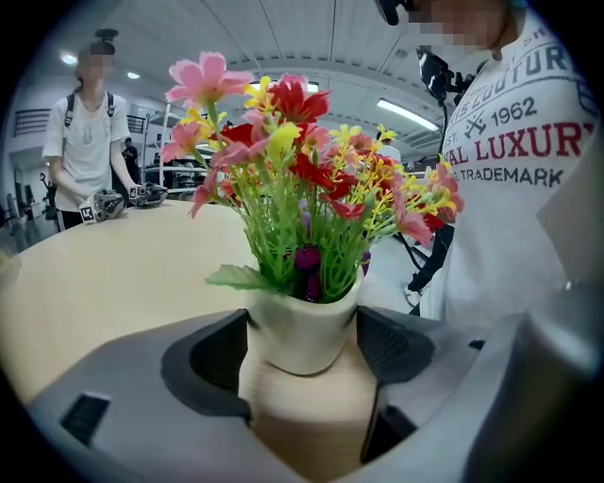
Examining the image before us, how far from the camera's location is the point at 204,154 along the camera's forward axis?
8.452 ft
